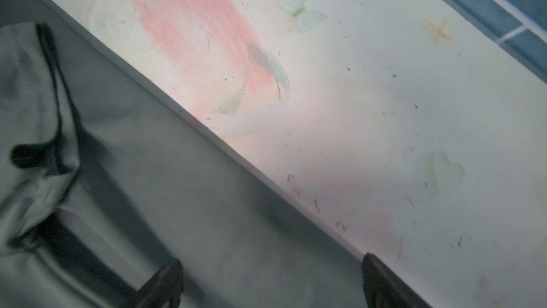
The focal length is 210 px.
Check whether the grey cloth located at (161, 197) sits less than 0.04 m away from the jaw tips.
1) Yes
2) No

2

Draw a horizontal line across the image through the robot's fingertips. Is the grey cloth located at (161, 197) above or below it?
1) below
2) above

2

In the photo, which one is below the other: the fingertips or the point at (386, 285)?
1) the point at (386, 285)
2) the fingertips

1

